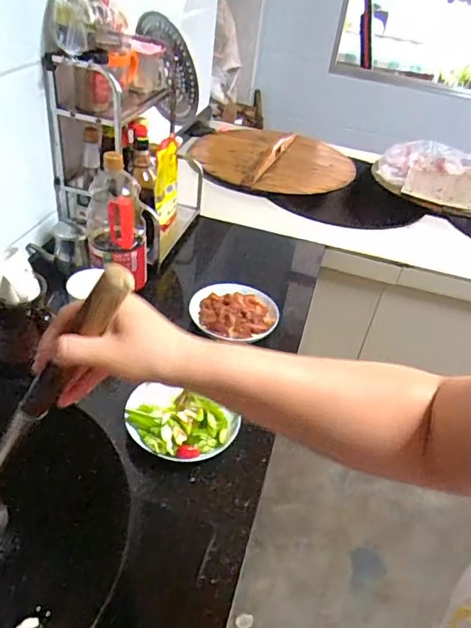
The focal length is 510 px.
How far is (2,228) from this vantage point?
107.7cm

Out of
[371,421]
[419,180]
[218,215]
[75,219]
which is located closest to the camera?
[371,421]

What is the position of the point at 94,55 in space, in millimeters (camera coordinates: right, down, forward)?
(-258, -473, 929)

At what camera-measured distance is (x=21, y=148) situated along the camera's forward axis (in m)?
1.003

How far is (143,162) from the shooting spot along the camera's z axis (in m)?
1.063

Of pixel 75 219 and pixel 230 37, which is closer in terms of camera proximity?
pixel 75 219

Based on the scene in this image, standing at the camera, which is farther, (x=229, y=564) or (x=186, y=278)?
(x=186, y=278)

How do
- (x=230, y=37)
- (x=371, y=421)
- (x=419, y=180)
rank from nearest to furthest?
(x=371, y=421) → (x=419, y=180) → (x=230, y=37)

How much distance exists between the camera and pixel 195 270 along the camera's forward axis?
5.020 feet

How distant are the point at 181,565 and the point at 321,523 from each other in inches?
38.17

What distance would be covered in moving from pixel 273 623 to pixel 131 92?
135.5 cm

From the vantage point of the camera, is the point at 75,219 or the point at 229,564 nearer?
the point at 229,564

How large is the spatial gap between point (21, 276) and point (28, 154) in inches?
14.31

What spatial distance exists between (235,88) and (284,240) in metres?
1.577

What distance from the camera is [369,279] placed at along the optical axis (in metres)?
1.386

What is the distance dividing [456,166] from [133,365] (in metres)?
1.658

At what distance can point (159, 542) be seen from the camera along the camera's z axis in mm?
675

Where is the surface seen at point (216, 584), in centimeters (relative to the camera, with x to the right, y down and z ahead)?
(-2.4, 34.3, 64.9)

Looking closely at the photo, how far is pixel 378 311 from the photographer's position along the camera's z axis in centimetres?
144.2

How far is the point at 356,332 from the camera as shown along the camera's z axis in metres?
1.491

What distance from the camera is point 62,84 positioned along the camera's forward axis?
945 mm

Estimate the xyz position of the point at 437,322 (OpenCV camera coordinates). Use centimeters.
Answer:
(56.4, 2.4, 142.5)

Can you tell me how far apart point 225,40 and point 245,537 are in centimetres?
219.4
